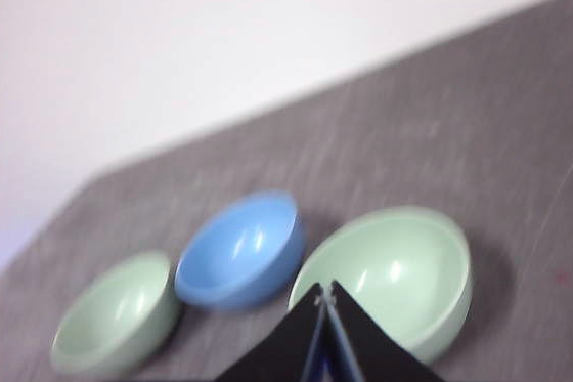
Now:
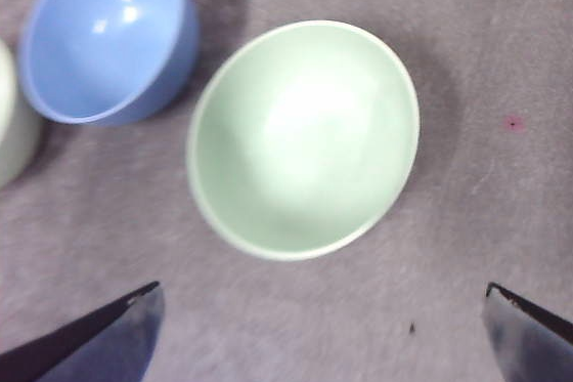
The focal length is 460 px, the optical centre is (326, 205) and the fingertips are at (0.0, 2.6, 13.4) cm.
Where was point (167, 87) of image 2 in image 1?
[275, 277]
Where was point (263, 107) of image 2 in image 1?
[350, 281]
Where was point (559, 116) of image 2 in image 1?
out of view
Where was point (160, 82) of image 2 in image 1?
[271, 269]
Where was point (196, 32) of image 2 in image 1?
[301, 249]
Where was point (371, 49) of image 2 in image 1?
[433, 230]
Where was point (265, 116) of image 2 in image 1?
[353, 283]
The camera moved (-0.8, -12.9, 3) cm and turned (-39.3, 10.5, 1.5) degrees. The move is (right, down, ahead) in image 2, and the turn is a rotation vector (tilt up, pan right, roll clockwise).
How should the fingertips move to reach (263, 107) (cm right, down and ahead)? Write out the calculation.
Same point in image 1: (350, 281)
Lens distortion: small
Corrected for the turn = (350, 281) rotated by (39.3, -10.5, -1.5) degrees = (257, -61)
Disparity in y = -61 − 107 = -168 px
Pixels from centre = -61 − 205 = -266 px
Depth = (focal length × move down − pixels from centre × move ahead) ÷ disparity = (460 × (-12.9) − (-266) × 3) ÷ (-168) = (-5934 − (-798)) ÷ (-168) = -5136 ÷ (-168) = 30.6 cm
Right of the camera = (x − centre x) × depth ÷ focal length = (263 − 326) × 30.6 ÷ 460 = -4.2 cm
Down from the camera = (y − centre y) × depth ÷ focal length = (107 − 205) × 30.6 ÷ 460 = -6.5 cm
Offset = (right, down, depth) − fingertips = (-4.2, -6.5, 30.6) − (0.0, 2.6, 13.4) = (-4.2, -9.1, 17.2) cm
If I closed now, would that point be between the fingertips? no
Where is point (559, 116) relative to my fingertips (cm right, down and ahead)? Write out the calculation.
Same point in image 1: out of view, so can't triangulate
Estimated depth ≈ 26.5 cm
Right of the camera = (x − centre x) × depth ÷ focal length = (559 − 326) × 26.5 ÷ 460 = 13.4 cm
Down from the camera = (y − centre y) × depth ÷ focal length = (116 − 205) × 26.5 ÷ 460 = -5.1 cm
Offset = (right, down, depth) − fingertips = (13.4, -5.1, 26.5) − (0.0, 2.6, 13.4) = (13.4, -7.7, 13.1) cm
If I closed now, would that point be between the fingertips? no
